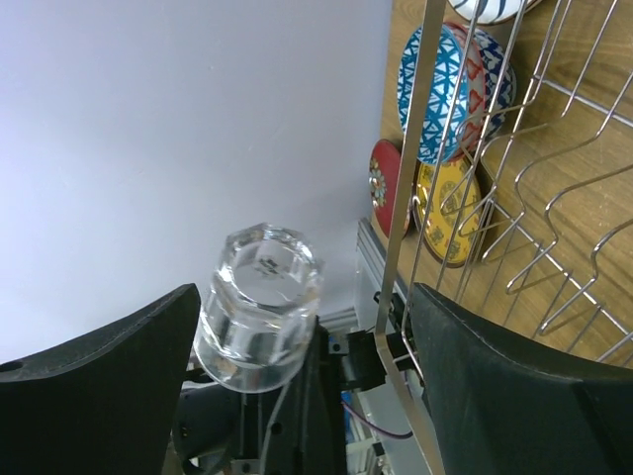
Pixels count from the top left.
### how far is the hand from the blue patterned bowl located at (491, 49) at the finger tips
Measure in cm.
26 centimeters

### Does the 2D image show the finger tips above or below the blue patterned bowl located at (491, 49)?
below

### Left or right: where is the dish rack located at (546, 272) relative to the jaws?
right

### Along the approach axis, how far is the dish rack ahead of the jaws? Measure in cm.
11 centimeters

